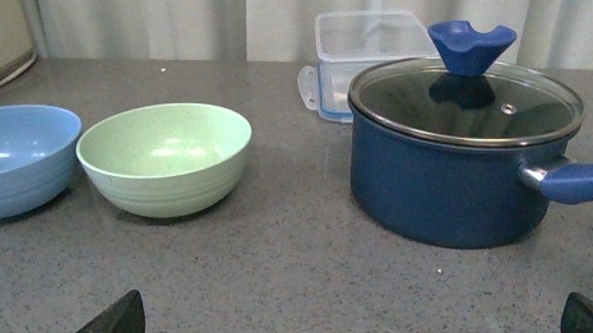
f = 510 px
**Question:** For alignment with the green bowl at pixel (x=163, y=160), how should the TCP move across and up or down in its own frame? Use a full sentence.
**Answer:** It's 133 millimetres left and 135 millimetres down in the gripper's frame.

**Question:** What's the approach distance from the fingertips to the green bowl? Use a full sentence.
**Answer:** Along the gripper's pointing direction, the green bowl lies ahead of the fingertips by 333 millimetres.

